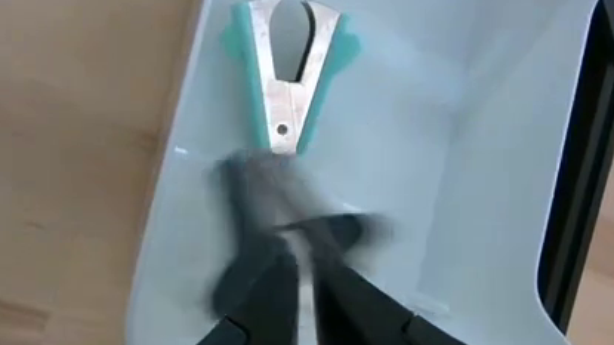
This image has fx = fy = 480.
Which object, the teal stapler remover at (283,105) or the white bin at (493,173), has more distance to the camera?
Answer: the white bin
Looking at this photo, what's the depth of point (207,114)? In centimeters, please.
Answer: 18.4 centimeters
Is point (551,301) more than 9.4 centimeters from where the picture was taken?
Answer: yes
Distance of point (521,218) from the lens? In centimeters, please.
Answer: 18.8 centimeters
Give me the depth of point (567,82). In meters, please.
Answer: 0.186 meters
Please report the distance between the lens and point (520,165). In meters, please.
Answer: 0.195 meters
